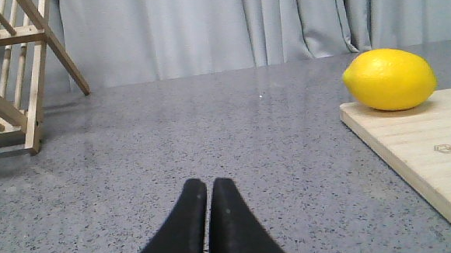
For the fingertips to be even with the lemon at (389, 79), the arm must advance 25.7 cm.
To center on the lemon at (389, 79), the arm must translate right.
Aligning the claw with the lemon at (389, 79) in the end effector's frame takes 17.9 cm to the right and 4.3 cm down.
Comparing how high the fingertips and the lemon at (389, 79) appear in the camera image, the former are lower.
